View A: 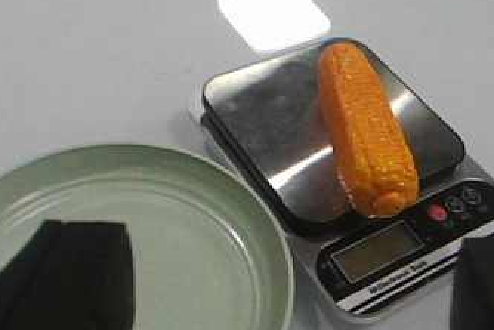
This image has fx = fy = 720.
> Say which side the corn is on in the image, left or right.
right
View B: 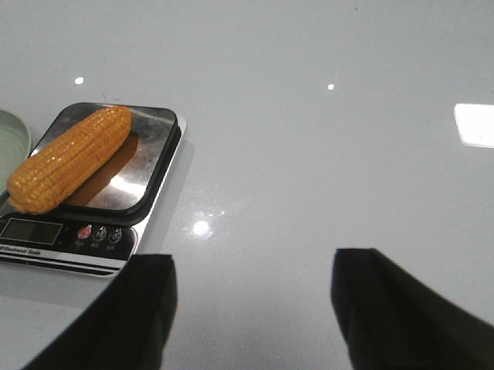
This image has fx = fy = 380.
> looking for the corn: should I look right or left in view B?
left
